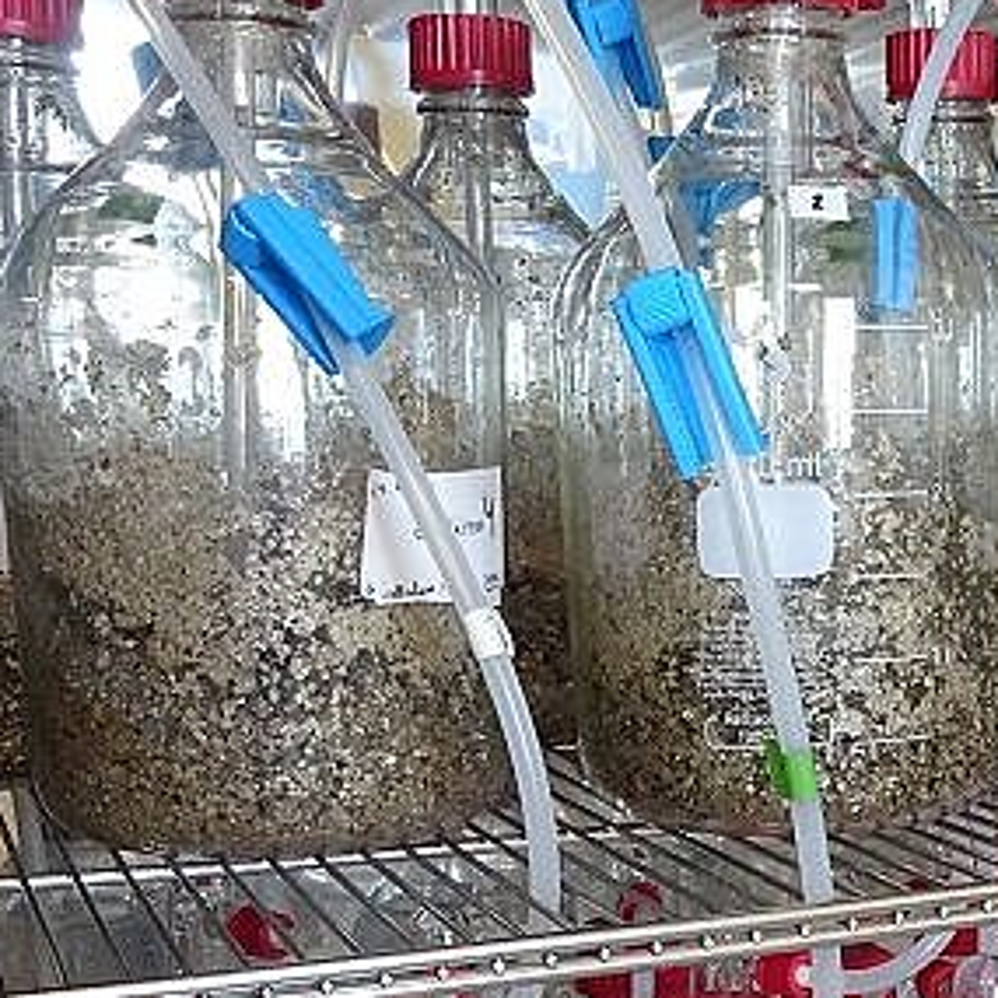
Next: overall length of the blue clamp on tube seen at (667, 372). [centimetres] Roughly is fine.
Somewhere around 6 centimetres.
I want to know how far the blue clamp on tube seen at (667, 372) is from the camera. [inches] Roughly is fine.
41 inches, roughly.
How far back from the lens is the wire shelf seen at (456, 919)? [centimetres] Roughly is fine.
Approximately 115 centimetres.
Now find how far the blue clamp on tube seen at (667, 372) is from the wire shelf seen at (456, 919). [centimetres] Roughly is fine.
Estimated: 23 centimetres.
